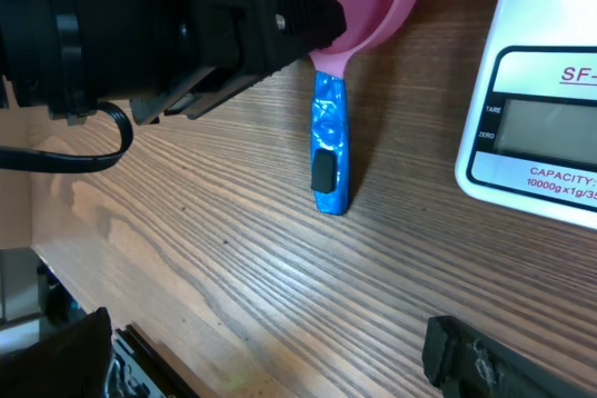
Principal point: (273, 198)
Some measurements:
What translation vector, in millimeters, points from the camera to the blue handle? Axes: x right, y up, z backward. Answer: 32, 18, -204
